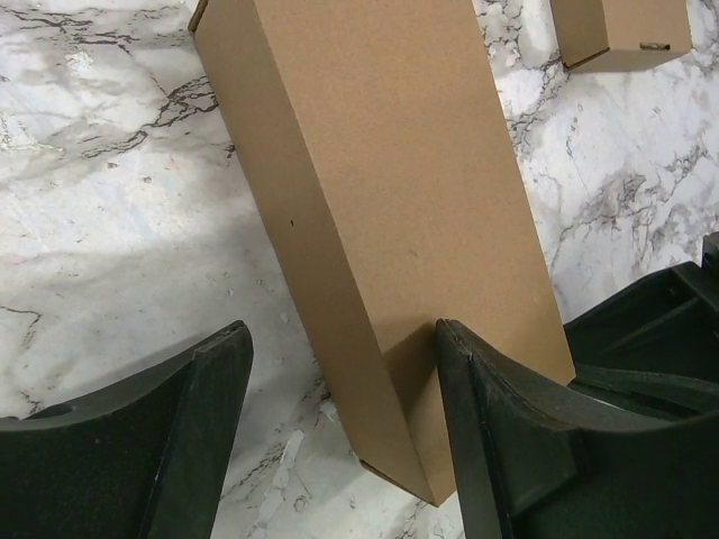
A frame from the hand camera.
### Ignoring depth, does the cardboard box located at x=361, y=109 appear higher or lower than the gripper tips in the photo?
Higher

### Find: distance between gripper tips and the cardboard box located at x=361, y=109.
Approx. 7.1 cm

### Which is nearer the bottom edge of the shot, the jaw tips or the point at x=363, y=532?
The point at x=363, y=532

